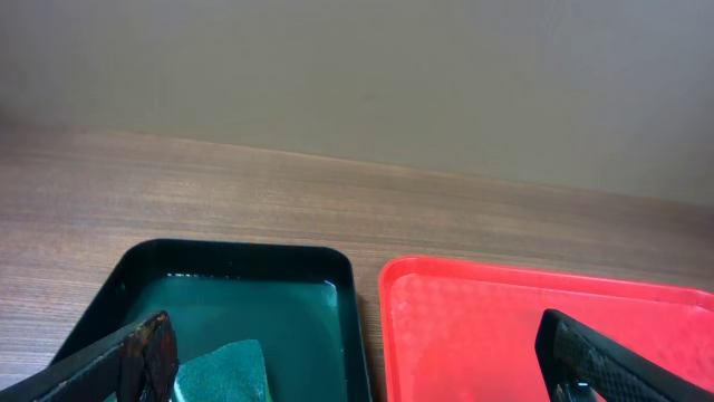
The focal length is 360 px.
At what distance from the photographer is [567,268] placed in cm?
43.5

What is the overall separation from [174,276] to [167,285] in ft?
0.034

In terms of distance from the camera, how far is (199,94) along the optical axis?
0.549 meters

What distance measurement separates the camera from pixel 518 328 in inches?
13.12

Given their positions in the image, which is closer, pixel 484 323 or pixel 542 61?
pixel 484 323

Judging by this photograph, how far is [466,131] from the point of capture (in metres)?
0.592

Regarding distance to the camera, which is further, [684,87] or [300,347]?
[684,87]

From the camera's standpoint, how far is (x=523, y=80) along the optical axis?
1.806 ft

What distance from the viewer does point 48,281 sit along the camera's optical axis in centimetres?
30.1

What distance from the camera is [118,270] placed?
0.915 feet

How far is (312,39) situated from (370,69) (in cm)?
9.3

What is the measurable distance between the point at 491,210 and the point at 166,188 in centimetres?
44.6

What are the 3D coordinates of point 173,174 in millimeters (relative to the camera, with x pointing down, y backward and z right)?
(-37, -486, -248)

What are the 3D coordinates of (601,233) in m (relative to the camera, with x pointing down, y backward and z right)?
(0.046, -0.524, 0.356)

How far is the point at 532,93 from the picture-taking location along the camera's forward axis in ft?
1.841

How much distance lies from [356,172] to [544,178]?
0.342 m

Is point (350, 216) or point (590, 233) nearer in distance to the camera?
point (350, 216)

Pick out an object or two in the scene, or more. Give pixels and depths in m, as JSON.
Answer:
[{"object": "green sponge", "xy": [229, 374], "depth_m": 0.223}, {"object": "black tray", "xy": [335, 268], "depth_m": 0.333}]
